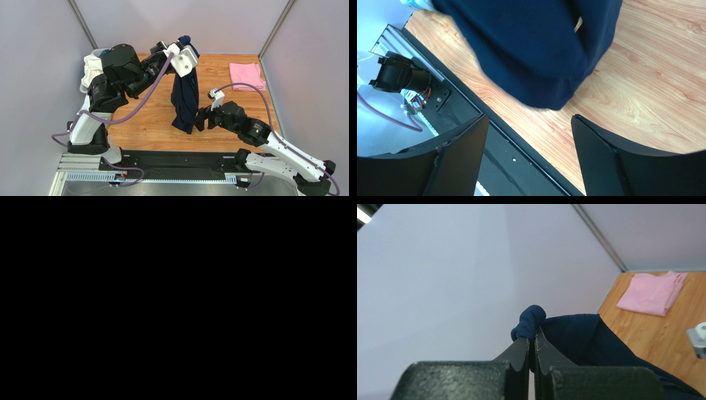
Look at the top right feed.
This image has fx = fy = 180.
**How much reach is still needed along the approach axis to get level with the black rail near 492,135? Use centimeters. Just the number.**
11.0

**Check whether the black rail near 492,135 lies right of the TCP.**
No

